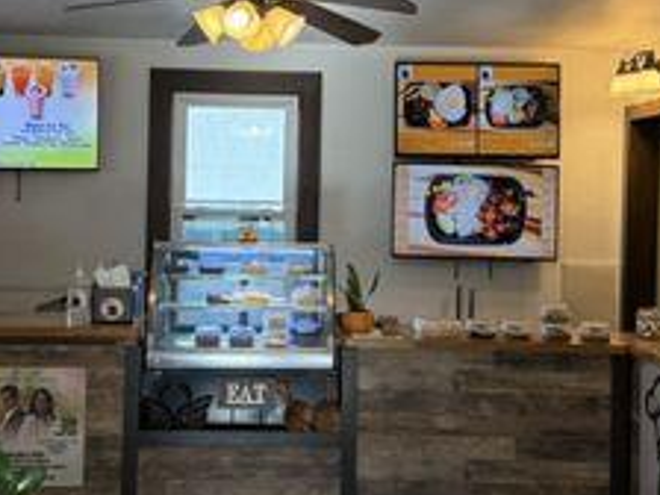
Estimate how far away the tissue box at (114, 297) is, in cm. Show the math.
Edge pixels: (114, 264), (114, 324)
Physical size ≈ 26.9 cm
Apparent size = 324 − 264 = 60 px
Focal length ≈ 960 px
Depth = focal length × physical size / apparent size = 960 × 26.9 / 60 = 430.4 cm
